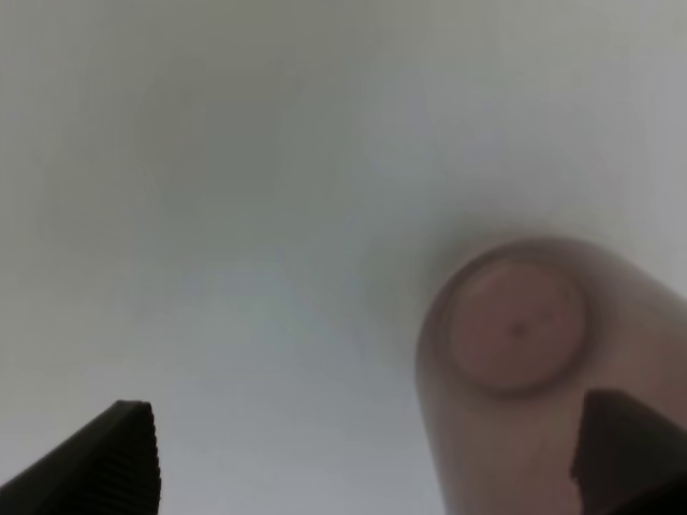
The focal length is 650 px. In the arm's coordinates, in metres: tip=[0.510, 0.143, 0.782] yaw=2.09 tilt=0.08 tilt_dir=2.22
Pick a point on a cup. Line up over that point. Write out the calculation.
Cup: pixel (514, 354)
Going straight down, the gripper lands at: (345, 300)
Error right in the picture ≈ 0.047 m
Error up in the picture ≈ -0.017 m
Picture right, in the arm's axes = (cos(yaw), sin(yaw)) = (cos(2.09), sin(2.09)) = (-0.496, 0.868)
Picture up, in the arm's axes = (-sin(yaw), cos(yaw)) = (-0.868, -0.496)
Move = error right * picture right + error up * picture up = 0.047 * (-0.496, 0.868) + (-0.017) * (-0.868, -0.496) = (-0.009, 0.049) m
Target = tip + move = (0.510, 0.143) + (-0.009, 0.049) = (0.501, 0.192) m
Length of the move = sqrt((-0.009)^2 + 0.049^2) = 0.050 m
Lined up before moving (within 0.02 m)? 0.050 >= 0.02, so no
